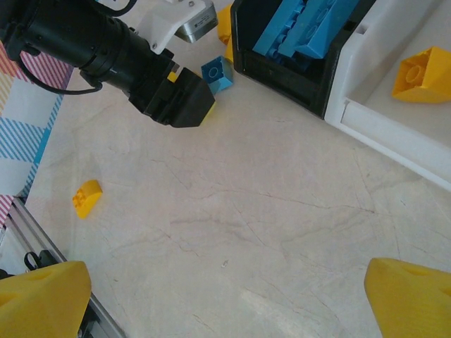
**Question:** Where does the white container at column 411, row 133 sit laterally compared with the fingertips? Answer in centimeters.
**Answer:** 12.7 cm right

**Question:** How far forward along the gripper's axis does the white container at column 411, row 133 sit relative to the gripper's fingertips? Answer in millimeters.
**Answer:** Approx. 113 mm

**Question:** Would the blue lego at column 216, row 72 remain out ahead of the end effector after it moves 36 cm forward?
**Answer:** No

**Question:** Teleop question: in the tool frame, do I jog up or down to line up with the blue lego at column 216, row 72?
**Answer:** Up

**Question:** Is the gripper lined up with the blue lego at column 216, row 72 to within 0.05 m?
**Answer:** Yes

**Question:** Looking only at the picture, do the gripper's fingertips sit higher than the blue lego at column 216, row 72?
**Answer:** No

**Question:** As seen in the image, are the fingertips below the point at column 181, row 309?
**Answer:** No

